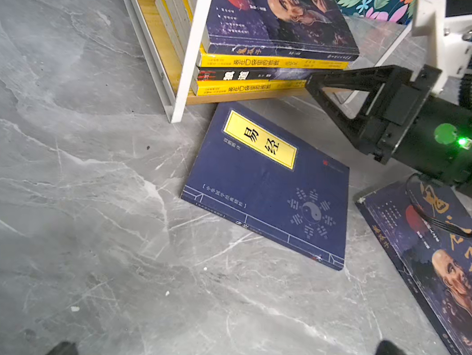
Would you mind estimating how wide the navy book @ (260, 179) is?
184 mm

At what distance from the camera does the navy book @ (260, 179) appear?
334 mm

